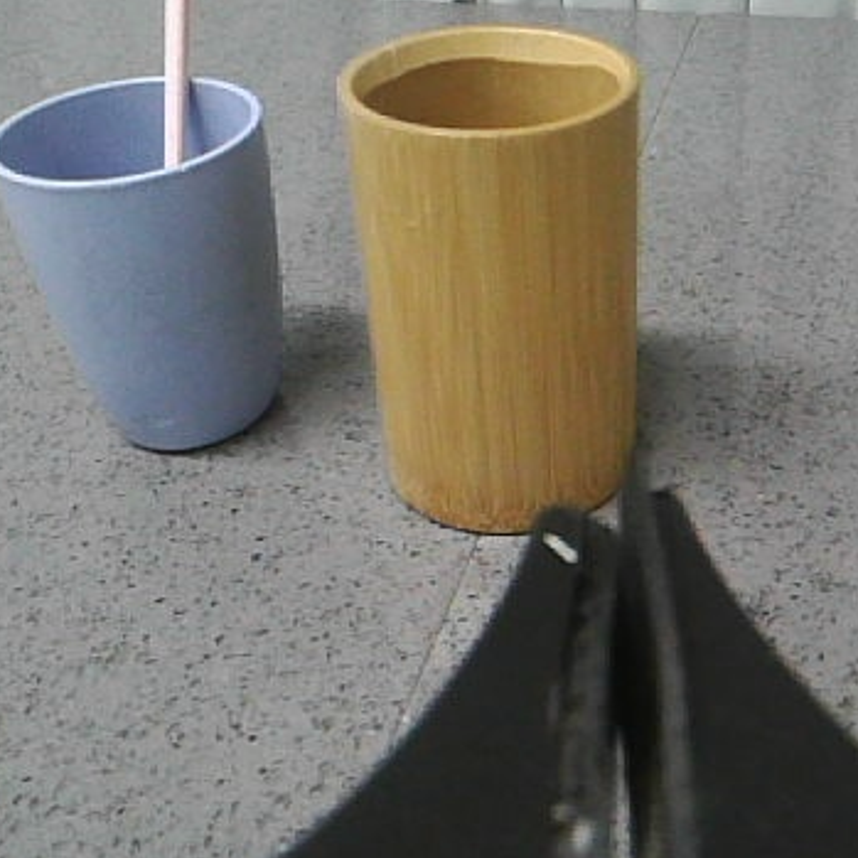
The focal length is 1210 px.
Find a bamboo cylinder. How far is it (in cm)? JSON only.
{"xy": [475, 347], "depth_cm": 32.3}
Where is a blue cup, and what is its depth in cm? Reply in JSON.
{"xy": [151, 256], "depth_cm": 34.8}
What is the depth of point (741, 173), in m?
0.56
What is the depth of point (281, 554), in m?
0.35
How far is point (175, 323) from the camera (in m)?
0.36
